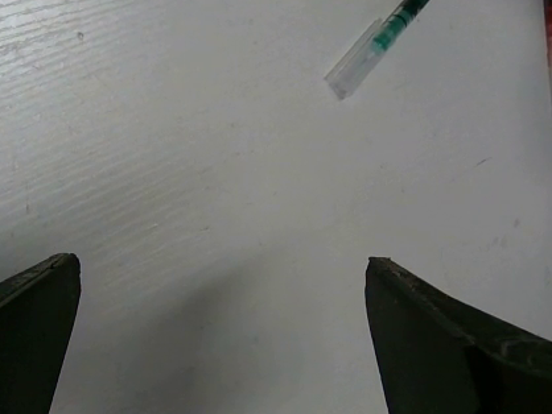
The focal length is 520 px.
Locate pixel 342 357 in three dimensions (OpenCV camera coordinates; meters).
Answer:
(0.036, 0.081, 0.282)

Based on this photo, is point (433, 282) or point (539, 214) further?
point (539, 214)

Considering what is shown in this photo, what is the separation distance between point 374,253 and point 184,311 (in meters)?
0.109

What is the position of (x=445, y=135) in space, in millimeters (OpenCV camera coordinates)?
(95, -40, 299)

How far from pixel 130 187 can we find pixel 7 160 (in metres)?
0.049

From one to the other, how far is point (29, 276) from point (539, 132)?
1.049 feet

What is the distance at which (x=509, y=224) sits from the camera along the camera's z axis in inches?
13.16

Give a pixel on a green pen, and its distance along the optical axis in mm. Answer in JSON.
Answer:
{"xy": [414, 4], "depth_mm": 269}

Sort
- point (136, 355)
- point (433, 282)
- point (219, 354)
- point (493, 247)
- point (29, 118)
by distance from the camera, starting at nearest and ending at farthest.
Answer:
1. point (29, 118)
2. point (136, 355)
3. point (219, 354)
4. point (433, 282)
5. point (493, 247)

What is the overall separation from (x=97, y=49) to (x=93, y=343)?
12.2cm

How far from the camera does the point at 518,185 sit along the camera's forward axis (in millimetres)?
334

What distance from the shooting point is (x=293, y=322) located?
264 mm

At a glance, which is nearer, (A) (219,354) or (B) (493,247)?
(A) (219,354)

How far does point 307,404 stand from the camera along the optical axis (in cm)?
27.4

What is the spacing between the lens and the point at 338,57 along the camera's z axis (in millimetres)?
258

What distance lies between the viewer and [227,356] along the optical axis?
9.74 inches

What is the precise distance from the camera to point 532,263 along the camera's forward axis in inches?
13.81

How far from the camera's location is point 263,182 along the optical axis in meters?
0.246
